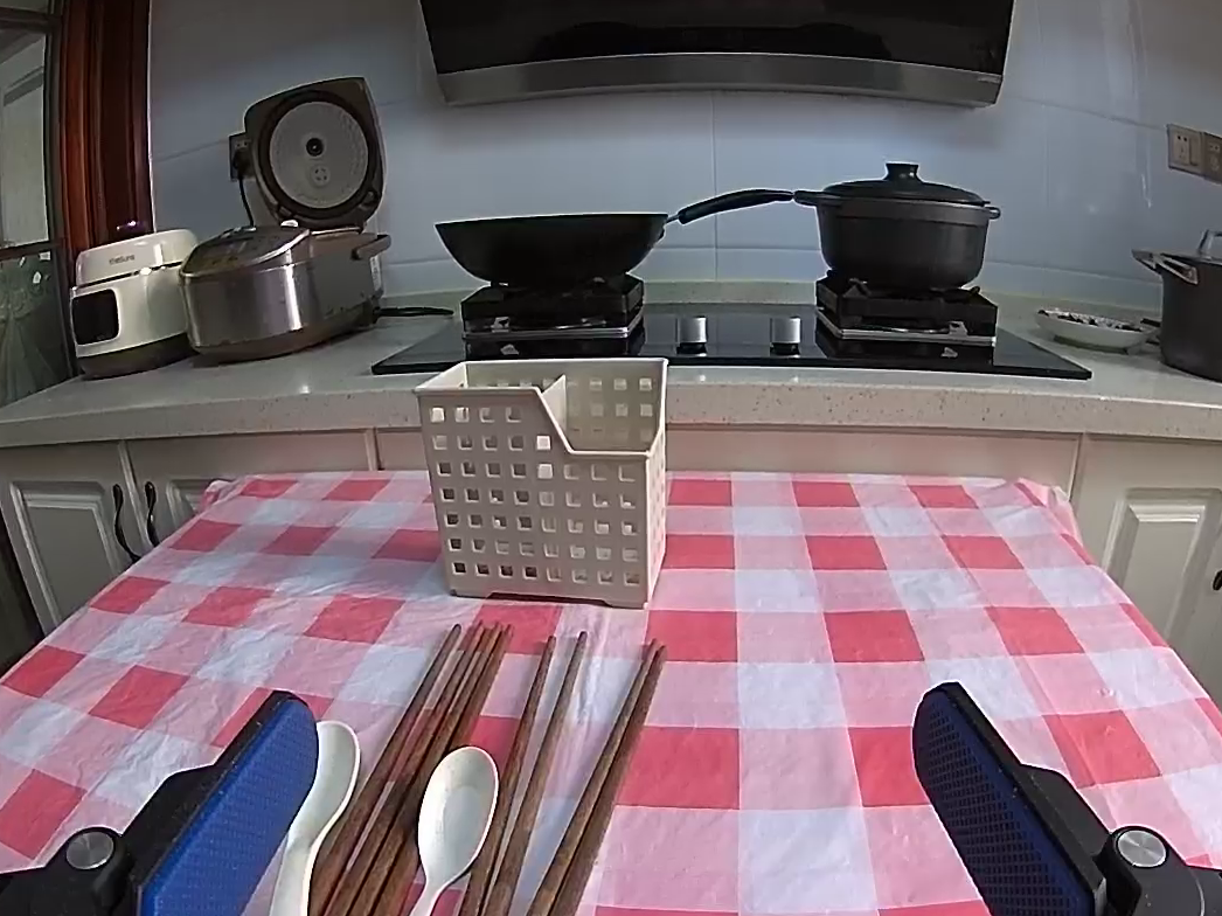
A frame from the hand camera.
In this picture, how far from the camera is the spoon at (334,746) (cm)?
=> 32 centimetres
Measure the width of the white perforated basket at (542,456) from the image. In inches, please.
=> 6 inches
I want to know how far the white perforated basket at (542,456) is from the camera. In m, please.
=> 0.43 metres
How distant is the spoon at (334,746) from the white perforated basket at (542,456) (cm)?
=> 21 centimetres
